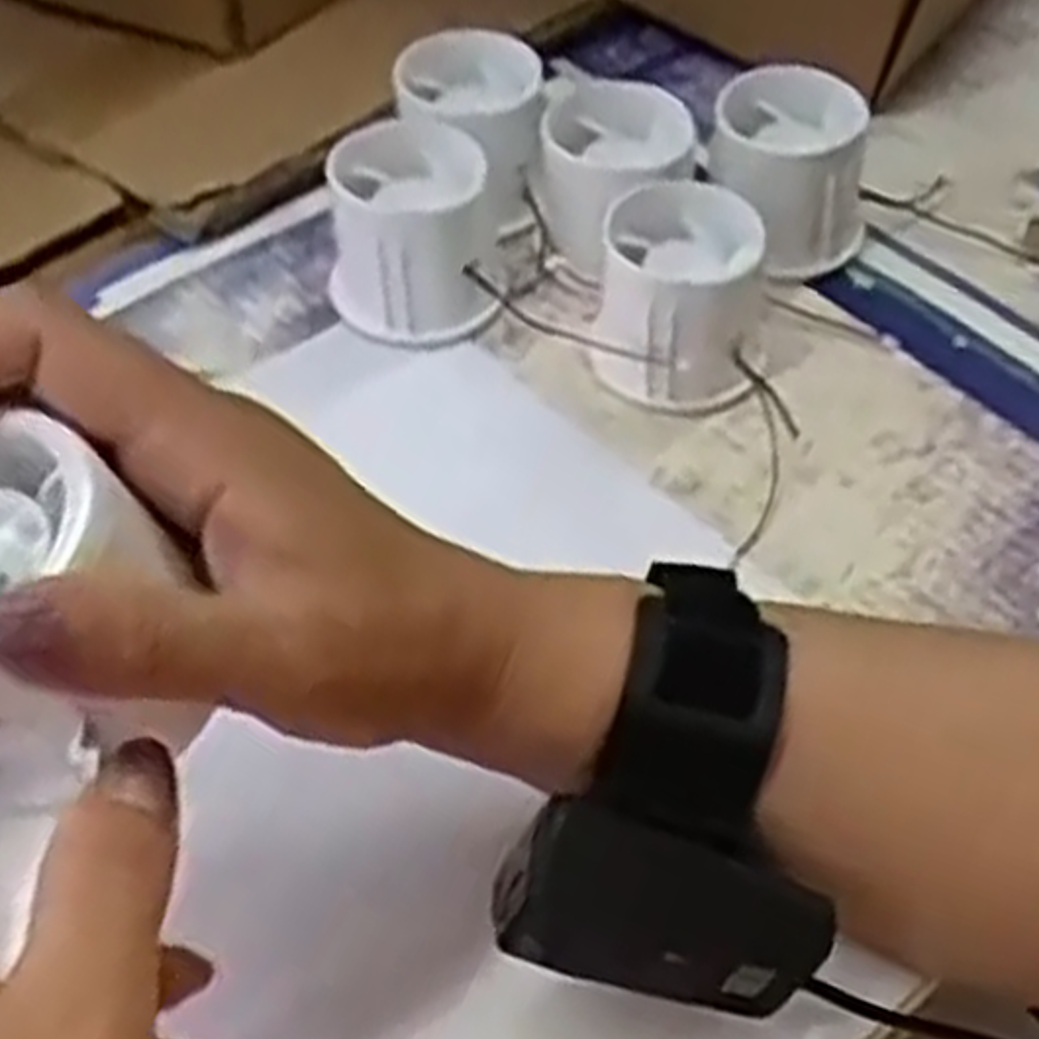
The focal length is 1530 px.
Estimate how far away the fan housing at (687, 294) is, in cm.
49.2
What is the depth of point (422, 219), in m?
0.48
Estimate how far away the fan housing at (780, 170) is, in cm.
53.1
